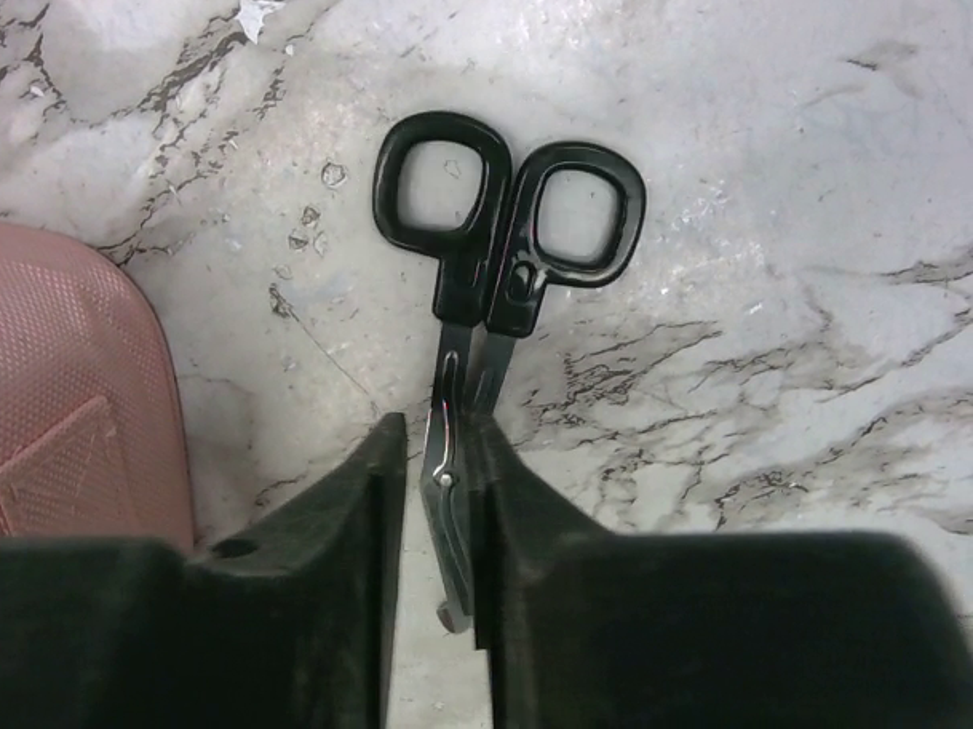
Sideways distance, fingertips to the pink fabric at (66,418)? Left 7.5 cm.
